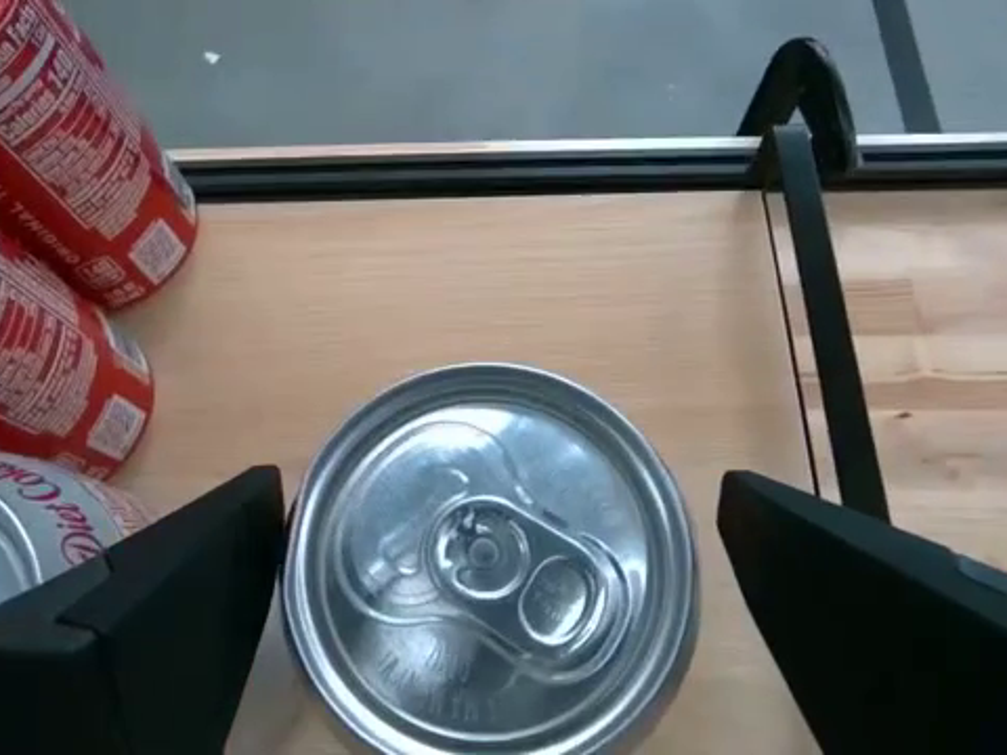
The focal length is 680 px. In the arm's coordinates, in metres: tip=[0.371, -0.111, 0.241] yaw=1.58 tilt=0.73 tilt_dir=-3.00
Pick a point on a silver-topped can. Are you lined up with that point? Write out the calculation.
Silver-topped can: pixel (485, 556)
Going straight down, the gripper lands at: (520, 495)
Offset right in the picture ≈ -0.005 m
Offset up in the picture ≈ -0.012 m
Picture right, in the arm's axes = (cos(yaw), sin(yaw)) = (cos(1.58), sin(1.58)) = (-0.009, 1.000)
Picture up, in the arm's axes = (-sin(yaw), cos(yaw)) = (-1.000, -0.009)
Move = offset right × picture right + offset up × picture up = -0.005 × (-0.009, 1.000) + (-0.012) × (-1.000, -0.009) = (0.012, -0.005) m
Target = tip + move = (0.371, -0.111) + (0.012, -0.005) = (0.383, -0.116) m
Distance to move = √(0.012² + (-0.005)²) = 0.013 m
Lined up (within 0.02 m)? 0.013 < 0.02, so yes
